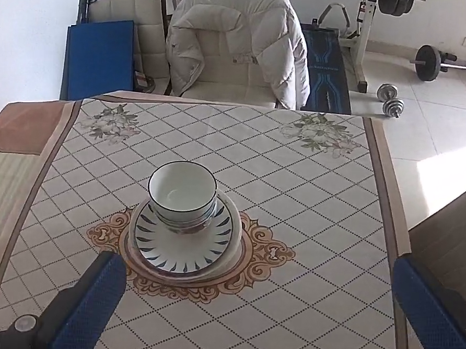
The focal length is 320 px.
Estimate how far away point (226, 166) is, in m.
0.710
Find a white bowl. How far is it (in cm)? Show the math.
Location: (180, 188)
Endpoints: (149, 195), (215, 195)
Size in pixels = 215 - 149 = 66 px
Physical size ≈ 10.8 cm
Depth = focal length * physical size / size in pixels = 320 * 10.8 / 66 = 52.4 cm
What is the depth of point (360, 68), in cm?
217.7
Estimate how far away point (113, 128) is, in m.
0.782
